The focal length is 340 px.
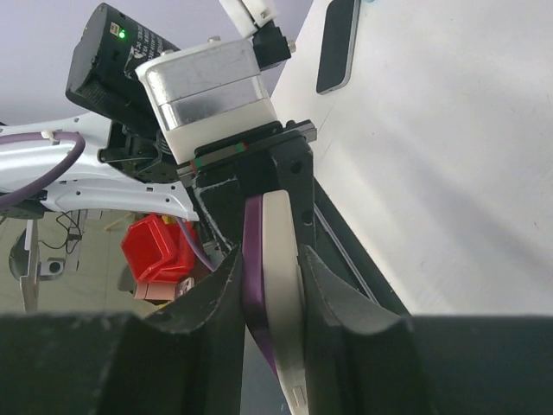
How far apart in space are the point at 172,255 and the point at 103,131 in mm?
550

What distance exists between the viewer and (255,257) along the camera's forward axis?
122 millimetres

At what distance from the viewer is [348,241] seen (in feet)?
1.369

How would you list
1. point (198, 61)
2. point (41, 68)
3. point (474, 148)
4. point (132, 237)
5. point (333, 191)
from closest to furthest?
point (198, 61)
point (474, 148)
point (333, 191)
point (41, 68)
point (132, 237)

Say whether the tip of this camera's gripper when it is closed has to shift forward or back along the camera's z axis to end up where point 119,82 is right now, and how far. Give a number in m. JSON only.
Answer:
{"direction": "forward", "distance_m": 0.042}

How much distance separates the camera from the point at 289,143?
0.174 metres

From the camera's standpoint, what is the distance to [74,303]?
2684 millimetres

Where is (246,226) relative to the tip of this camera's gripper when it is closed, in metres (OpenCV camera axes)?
(-0.011, -0.012, -0.011)

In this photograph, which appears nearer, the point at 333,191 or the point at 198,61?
the point at 198,61

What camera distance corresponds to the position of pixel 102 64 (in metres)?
0.181

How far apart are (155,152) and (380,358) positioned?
26.6cm

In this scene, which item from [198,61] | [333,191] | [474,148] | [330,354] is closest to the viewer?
[330,354]

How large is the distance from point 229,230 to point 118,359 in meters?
0.147

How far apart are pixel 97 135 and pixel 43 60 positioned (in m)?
0.405

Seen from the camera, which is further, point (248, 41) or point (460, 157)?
point (460, 157)

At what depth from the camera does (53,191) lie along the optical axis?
410 millimetres

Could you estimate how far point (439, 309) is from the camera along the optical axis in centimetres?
30.0

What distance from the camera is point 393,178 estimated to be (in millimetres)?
370

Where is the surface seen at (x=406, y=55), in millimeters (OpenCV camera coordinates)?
(147, -178, 380)

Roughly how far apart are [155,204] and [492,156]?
1.246ft

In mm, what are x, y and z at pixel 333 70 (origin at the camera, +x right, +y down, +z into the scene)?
(81, -206, 490)

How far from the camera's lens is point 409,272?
0.333m

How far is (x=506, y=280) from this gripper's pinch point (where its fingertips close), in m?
0.211

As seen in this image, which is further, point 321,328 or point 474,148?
point 474,148

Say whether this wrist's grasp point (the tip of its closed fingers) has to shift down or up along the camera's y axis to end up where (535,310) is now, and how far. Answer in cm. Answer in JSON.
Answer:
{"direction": "down", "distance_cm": 5.3}

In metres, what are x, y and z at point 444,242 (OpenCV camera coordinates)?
(0.152, 0.028, 0.306)

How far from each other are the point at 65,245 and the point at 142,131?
72.4 centimetres
